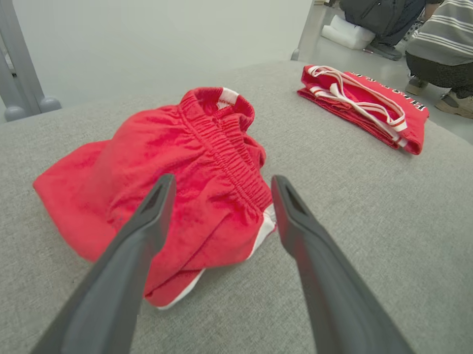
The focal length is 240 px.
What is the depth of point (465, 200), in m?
0.28
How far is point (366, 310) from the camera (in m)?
0.06
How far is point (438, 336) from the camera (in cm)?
16.8
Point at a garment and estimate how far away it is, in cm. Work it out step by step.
Pixel: (365, 102)
Edges: (304, 67), (423, 134)
Size in the image = √((423 - 304)² + (134 - 67)²) = 137 px
Actual size ≈ 18.9 cm
Distance = focal length × actual size / size in the image = 240 × 18.9 / 137 = 33.1 cm
